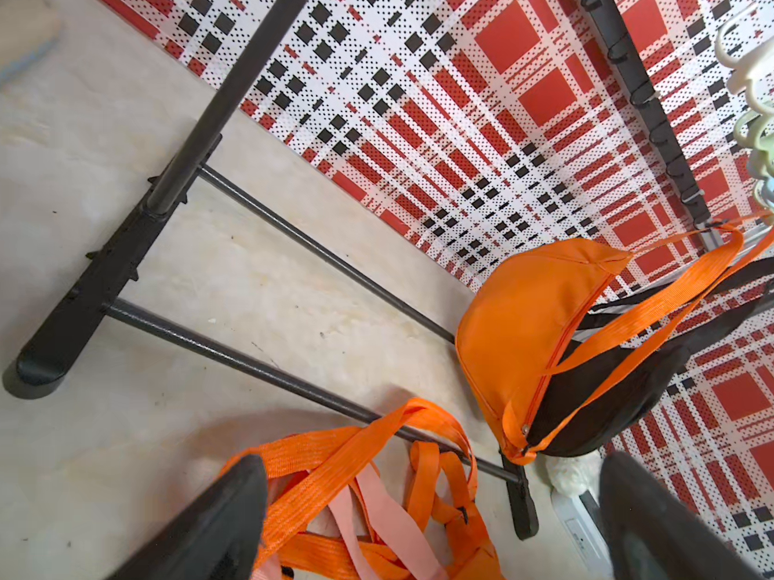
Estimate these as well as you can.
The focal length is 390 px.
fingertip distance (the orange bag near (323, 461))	275 mm
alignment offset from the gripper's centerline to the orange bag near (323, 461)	left 91 mm; down 207 mm
